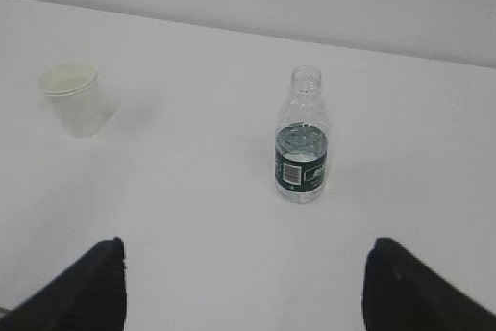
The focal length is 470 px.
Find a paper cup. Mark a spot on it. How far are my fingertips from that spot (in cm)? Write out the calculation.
Where the fingertips would meet: pixel (241, 254), depth ≈ 12.1 cm
Paper cup: pixel (76, 97), depth ≈ 61.3 cm
Forward = object depth − fingertip depth = 61.3 − 12.1 = 49.2 cm
Right of the fingertips ≈ -21.9 cm
Down from the fingertips ≈ -10.0 cm
Total distance = √(forward² + right² + down²) = √(49.2² + (-21.9)² + (-10.0)²) = 54.8 cm
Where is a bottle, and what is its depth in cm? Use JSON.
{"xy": [303, 137], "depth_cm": 49.7}
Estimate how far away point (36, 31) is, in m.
0.852
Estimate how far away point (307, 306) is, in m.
0.477
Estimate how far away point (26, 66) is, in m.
0.781
